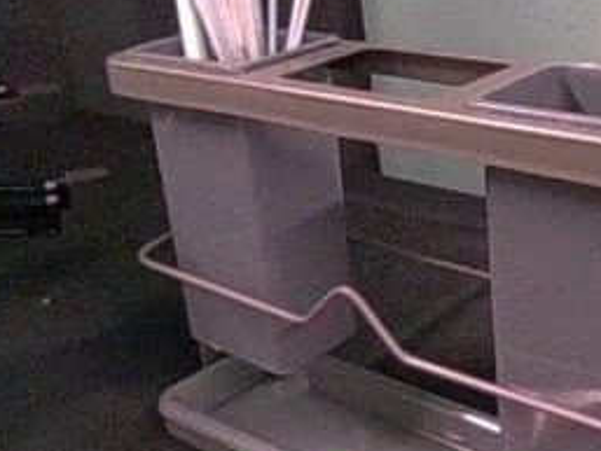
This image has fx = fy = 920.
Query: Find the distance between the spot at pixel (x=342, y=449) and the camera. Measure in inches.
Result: 14.5 in
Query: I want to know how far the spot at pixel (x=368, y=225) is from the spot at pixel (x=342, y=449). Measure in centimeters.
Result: 24.1 cm
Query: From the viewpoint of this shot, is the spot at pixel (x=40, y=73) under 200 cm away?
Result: yes
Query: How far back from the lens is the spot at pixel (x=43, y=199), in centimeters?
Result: 41.0 cm
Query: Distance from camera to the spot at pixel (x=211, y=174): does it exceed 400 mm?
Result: no
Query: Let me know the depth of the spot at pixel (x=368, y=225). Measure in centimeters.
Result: 59.0 cm
